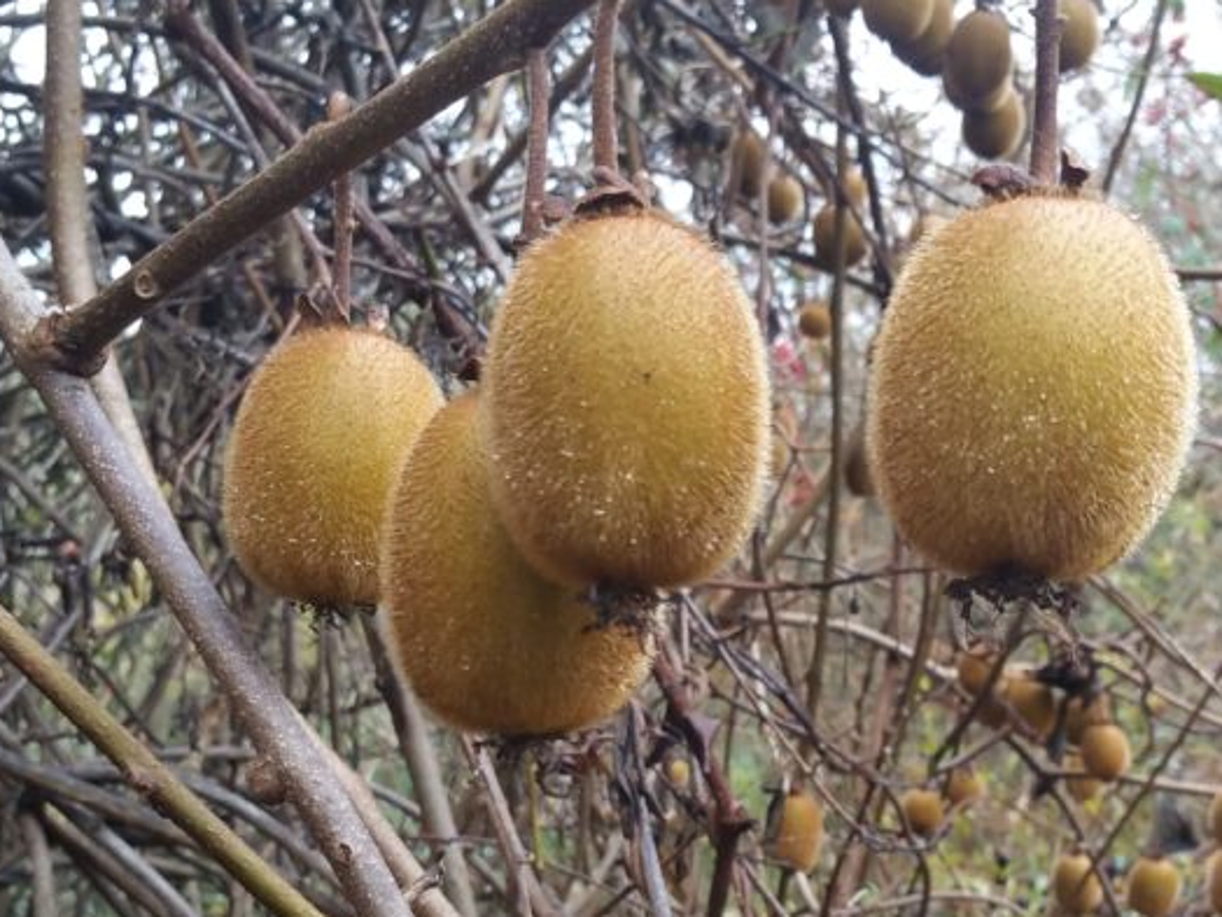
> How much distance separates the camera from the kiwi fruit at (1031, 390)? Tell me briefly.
Measured from the camera, the kiwi fruit at (1031, 390) is 0.357 m away.
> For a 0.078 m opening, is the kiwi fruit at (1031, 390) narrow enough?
Yes.
